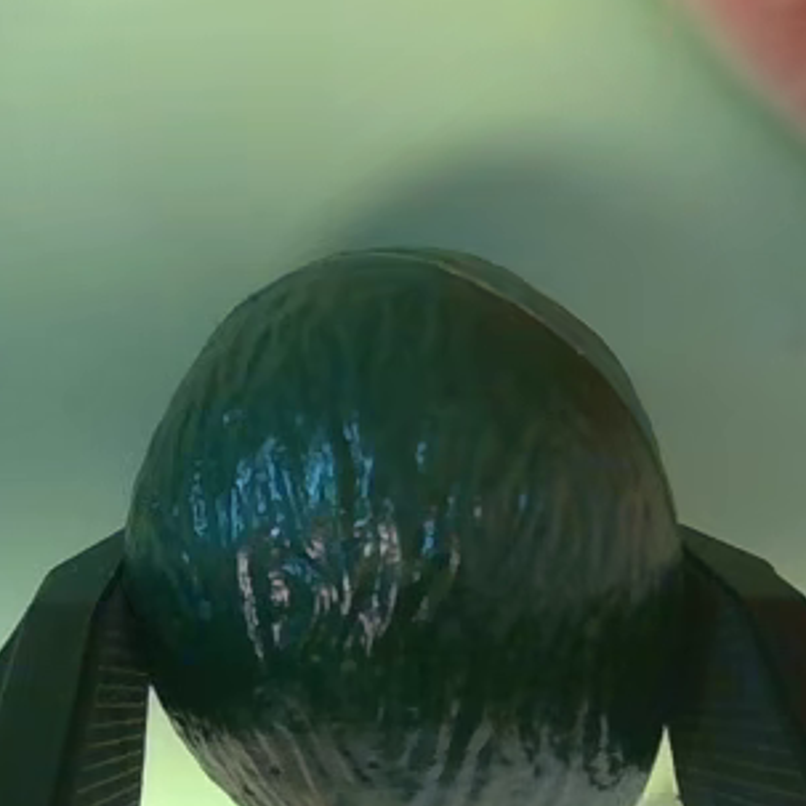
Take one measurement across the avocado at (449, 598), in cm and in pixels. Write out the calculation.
Actual size ≈ 6.4 cm
Opposite edges: (188, 373), (647, 769)
Size in pixels = √((647 − 188)² + (769 − 373)²) = 606 px
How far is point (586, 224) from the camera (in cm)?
14.3
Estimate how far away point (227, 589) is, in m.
0.100
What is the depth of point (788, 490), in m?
0.160
